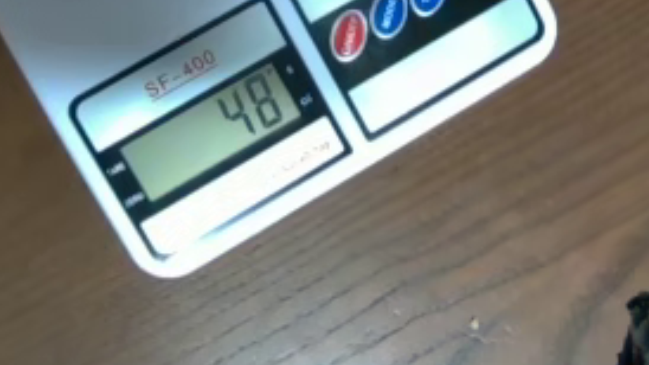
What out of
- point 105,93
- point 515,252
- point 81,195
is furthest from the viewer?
point 515,252

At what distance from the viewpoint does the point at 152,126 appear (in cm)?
22.3

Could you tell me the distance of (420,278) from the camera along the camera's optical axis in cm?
25.8

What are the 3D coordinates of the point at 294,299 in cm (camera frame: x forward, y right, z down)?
(25.2, -1.0, 3.7)

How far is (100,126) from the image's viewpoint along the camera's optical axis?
21.9 centimetres

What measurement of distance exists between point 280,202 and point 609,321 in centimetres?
12.0

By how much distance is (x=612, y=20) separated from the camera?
0.266 metres

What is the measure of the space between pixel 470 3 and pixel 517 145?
0.052 meters

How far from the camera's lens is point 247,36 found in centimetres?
22.5

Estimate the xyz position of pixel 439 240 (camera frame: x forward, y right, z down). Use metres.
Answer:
(0.259, 0.037, 0.018)

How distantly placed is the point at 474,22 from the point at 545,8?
0.024 metres

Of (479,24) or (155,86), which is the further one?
(479,24)

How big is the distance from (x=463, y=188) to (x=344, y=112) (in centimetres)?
5.1

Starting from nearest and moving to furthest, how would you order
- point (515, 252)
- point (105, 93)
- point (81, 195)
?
point (105, 93)
point (81, 195)
point (515, 252)

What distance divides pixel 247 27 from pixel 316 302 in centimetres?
9.1

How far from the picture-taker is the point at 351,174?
0.783 ft

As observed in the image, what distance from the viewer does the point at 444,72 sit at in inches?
9.49

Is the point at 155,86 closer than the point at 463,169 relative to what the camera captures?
Yes

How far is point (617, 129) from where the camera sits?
267mm

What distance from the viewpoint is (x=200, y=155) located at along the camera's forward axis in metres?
0.227

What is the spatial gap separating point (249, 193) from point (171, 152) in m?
0.026

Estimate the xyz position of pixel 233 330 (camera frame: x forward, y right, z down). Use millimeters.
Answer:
(249, -29, 46)

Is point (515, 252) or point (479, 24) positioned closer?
point (479, 24)
